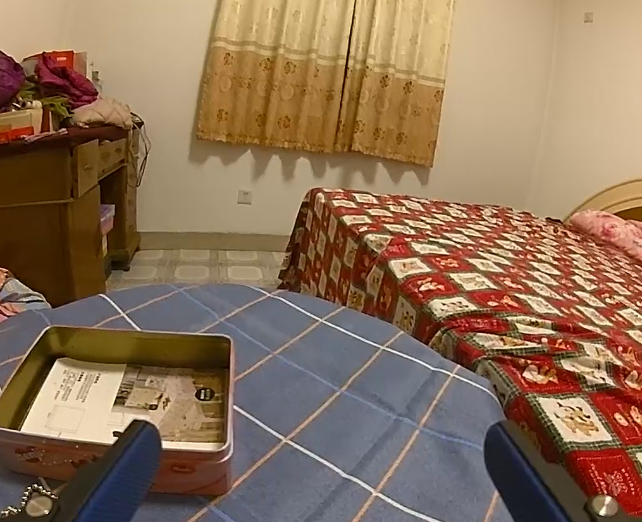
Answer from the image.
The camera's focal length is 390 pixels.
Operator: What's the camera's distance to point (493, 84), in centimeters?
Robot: I'd say 243.1 cm.
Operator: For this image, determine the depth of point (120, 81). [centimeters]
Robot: Roughly 190.6 cm from the viewpoint.
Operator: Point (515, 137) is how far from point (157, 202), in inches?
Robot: About 102.3 in, straight-line.
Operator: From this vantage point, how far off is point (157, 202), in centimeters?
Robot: Around 225.3 cm.
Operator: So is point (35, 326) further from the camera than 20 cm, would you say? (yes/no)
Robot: Yes.
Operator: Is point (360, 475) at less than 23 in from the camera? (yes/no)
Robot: Yes.
